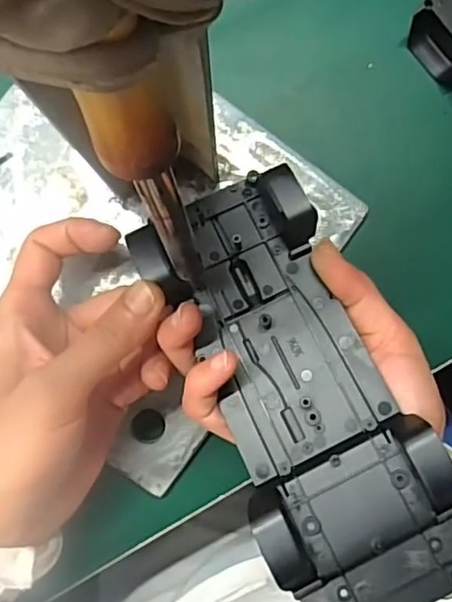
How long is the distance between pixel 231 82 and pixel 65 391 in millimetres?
193

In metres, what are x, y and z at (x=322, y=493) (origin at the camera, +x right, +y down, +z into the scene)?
(0.039, 0.077, 0.231)

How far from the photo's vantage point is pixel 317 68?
326 mm

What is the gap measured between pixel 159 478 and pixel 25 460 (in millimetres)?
97

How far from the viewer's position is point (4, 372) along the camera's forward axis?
254mm

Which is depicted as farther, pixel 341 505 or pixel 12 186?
pixel 12 186

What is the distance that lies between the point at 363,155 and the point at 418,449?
179 mm

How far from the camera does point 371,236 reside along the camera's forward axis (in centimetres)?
32.2

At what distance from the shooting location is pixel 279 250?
261mm

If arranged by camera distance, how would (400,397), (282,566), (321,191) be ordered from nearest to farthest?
1. (282,566)
2. (400,397)
3. (321,191)

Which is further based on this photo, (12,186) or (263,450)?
(12,186)

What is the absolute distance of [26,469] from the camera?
0.779 ft

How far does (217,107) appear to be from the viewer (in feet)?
1.041

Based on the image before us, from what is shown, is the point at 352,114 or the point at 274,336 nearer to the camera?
the point at 274,336

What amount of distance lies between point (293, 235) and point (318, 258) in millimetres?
16

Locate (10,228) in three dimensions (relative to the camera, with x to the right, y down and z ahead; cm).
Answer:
(-11.4, -3.9, 31.9)

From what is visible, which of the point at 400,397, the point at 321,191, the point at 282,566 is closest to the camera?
the point at 282,566

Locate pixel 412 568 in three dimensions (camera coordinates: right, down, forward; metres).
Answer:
(0.072, 0.103, 0.220)

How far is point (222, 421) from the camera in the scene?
0.248m

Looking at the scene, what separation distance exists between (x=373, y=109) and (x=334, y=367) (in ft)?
0.545

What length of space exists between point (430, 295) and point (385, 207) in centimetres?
5.7

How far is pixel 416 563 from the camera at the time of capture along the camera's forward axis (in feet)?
0.721

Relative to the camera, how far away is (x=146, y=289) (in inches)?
9.51
